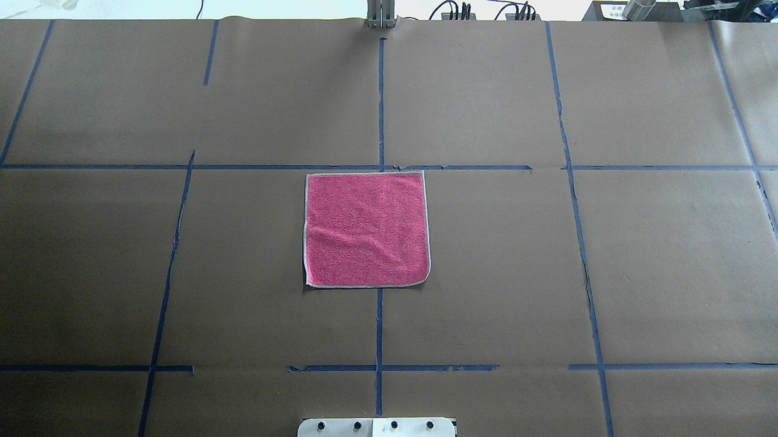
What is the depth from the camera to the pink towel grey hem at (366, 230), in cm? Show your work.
Opposite edges: (304, 231), (428, 228)
Physical size ≈ 24.8 cm
Apparent size = √((428 − 304)² + (231 − 228)²) = 124 px
Focal length ≈ 430 px
Distance = focal length × physical size / apparent size = 430 × 24.8 / 124 = 86.0 cm
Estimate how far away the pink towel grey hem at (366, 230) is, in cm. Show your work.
Opposite edges: (365, 172), (367, 287)
Physical size ≈ 24.1 cm
Apparent size = √((367 − 365)² + (287 − 172)²) = 115 px
Distance = focal length × physical size / apparent size = 430 × 24.1 / 115 = 90.1 cm
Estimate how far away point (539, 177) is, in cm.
89.3
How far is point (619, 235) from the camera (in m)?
0.850
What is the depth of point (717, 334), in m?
0.787
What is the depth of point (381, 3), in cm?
95.9
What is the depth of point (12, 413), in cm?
72.1
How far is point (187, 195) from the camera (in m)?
0.867
